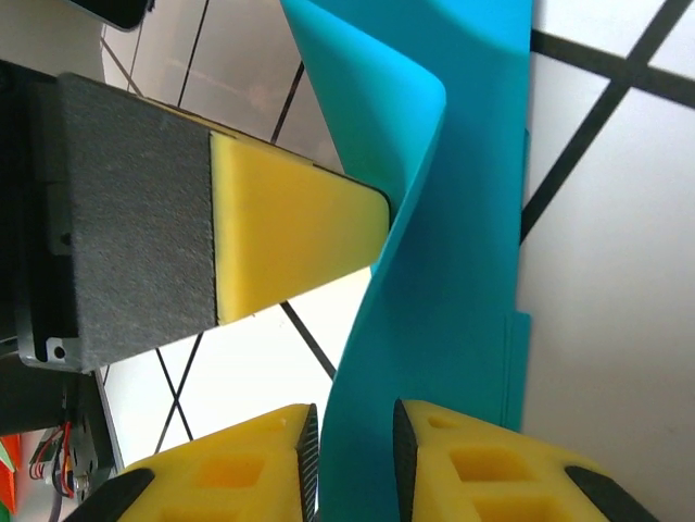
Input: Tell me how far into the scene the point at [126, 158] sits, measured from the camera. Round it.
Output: 3in
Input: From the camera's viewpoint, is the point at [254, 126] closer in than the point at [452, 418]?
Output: no
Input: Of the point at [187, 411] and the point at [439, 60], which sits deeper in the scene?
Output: the point at [187, 411]
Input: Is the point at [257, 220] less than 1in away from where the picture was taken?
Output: no
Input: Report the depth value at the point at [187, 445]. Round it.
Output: 3in
